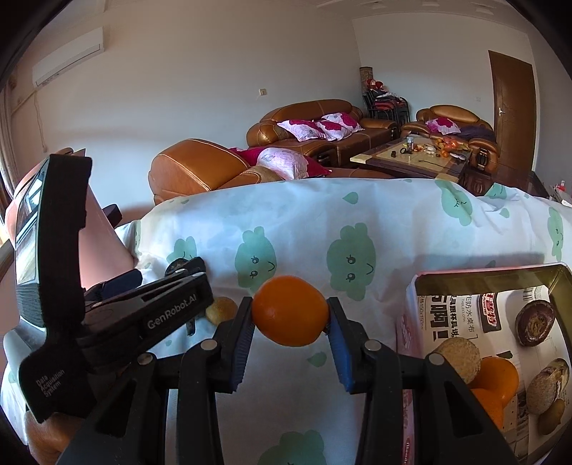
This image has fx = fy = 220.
Please report the distance between the lens and the surface at <215, 181>.
(A) 46 cm
(B) 67 cm
(C) 141 cm
(D) 97 cm
D
If I'm looking through this camera, how far away is the surface at <251, 80>?
(A) 567 cm
(B) 206 cm
(C) 942 cm
(D) 342 cm
B
Range to the surface at <381, 109>?
(A) 300 cm
(B) 180 cm
A
